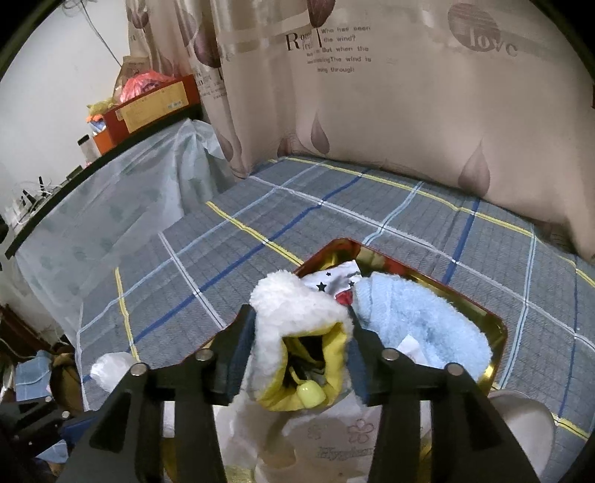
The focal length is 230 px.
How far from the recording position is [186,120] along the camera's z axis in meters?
0.65

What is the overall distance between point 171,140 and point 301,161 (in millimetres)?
507

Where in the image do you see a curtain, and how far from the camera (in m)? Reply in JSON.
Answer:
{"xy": [409, 111], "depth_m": 0.262}

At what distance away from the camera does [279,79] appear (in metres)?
0.39

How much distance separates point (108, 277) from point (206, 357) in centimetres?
38.7

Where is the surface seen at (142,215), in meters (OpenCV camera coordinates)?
(-0.536, -0.129, 0.662)

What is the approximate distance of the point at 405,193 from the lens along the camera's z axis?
31.6 centimetres

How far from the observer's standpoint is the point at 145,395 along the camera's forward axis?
0.05m

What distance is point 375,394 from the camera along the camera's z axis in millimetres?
62

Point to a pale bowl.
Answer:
(521, 420)

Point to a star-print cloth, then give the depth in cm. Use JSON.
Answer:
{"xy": [335, 279], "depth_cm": 19.2}

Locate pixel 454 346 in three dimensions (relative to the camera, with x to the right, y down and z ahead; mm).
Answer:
(97, 58, 108)

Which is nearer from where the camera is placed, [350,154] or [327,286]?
[327,286]

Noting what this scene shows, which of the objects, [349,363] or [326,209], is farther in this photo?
[326,209]

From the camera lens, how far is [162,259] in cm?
31.6

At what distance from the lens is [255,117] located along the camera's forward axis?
1.468 feet

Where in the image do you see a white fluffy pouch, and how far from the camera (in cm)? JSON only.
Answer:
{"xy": [294, 301], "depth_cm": 10.0}

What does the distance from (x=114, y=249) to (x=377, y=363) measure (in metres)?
0.87

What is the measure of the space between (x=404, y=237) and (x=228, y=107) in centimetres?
46.5

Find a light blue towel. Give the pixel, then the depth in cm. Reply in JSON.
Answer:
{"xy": [424, 323], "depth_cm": 11.1}

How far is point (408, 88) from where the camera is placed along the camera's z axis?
0.782 ft

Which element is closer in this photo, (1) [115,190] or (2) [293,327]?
(2) [293,327]
